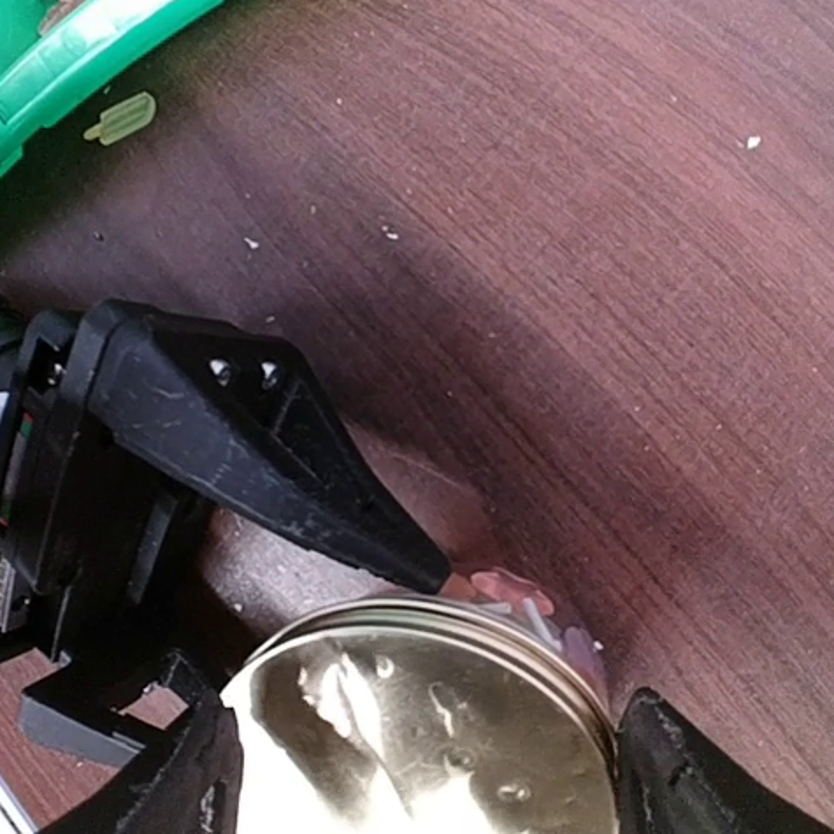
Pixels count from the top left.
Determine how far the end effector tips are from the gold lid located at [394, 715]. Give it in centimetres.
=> Approx. 0.6cm
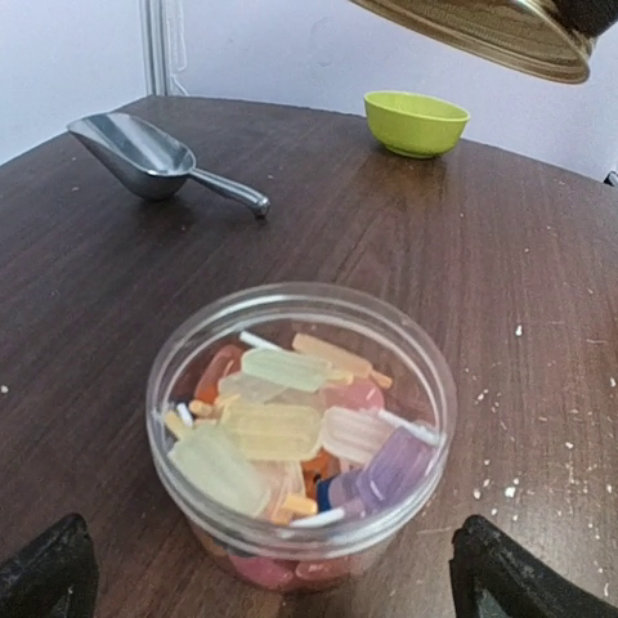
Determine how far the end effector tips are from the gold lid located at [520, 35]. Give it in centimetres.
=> Approx. 12.8cm
